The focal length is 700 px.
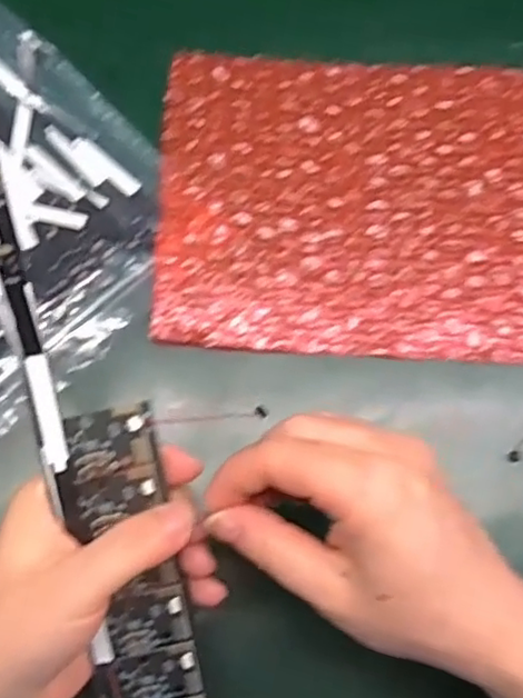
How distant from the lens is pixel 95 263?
0.304m

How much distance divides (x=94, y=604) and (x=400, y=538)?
9.3 centimetres

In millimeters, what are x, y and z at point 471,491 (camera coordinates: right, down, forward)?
(87, 61, 298)

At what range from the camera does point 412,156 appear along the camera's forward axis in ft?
1.101

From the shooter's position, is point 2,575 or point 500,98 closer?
point 2,575

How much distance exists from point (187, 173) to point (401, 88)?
0.355 ft

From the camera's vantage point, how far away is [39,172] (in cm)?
31.8

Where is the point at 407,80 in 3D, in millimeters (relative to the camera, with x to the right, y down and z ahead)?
(65, -121, 347)

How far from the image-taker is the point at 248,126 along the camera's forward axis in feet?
1.087

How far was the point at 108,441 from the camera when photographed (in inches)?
8.89

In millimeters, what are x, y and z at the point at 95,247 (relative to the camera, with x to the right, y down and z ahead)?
(-74, -44, 307)

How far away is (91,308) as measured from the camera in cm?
29.4

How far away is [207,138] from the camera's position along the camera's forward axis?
326mm

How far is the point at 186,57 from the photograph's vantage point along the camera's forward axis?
0.341 m

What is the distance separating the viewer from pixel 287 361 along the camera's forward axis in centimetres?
30.7

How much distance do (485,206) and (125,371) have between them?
0.573 feet

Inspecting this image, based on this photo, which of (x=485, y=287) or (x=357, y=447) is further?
(x=485, y=287)

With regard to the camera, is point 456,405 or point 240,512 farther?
point 456,405

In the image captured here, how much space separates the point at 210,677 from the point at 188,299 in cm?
15.5

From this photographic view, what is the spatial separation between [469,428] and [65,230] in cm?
19.5

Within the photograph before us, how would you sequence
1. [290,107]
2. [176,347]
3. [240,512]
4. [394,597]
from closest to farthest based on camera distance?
[394,597], [240,512], [176,347], [290,107]

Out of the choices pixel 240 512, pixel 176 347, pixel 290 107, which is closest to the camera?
pixel 240 512

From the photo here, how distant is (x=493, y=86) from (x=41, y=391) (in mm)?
255
